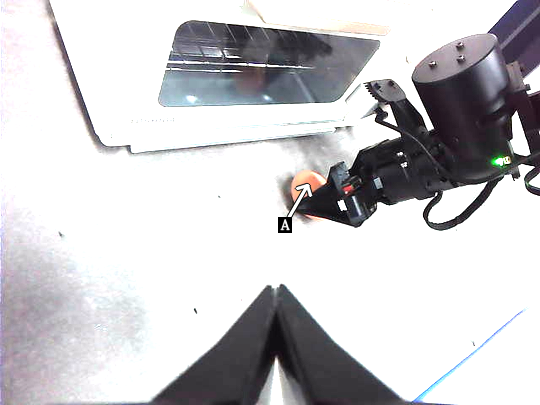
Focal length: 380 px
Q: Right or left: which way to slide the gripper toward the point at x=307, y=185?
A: right
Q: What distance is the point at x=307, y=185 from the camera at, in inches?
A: 16.7
